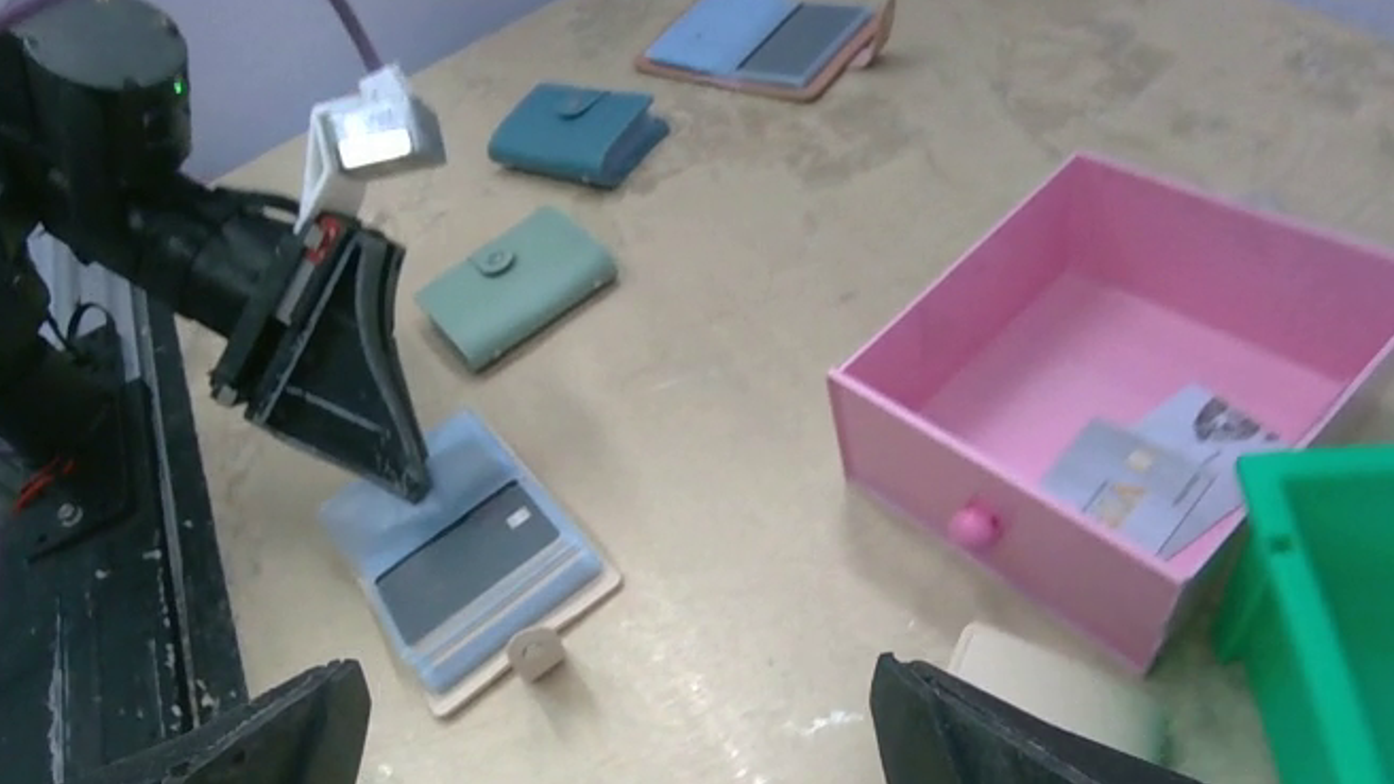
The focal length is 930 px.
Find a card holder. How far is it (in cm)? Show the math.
Location: (545, 264)
Edges: (442, 335), (590, 235)
Span in the image = sqrt((590 - 442)^2 + (335 - 235)^2) = 179 px
Physical span: about 10.8 cm
Depth = focal length * physical span / span in the image = 930 * 10.8 / 179 = 56.1 cm
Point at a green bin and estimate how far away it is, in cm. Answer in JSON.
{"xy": [1369, 598], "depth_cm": 33.5}
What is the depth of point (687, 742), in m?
0.379
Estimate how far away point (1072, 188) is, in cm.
42.2
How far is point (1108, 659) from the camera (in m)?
0.351
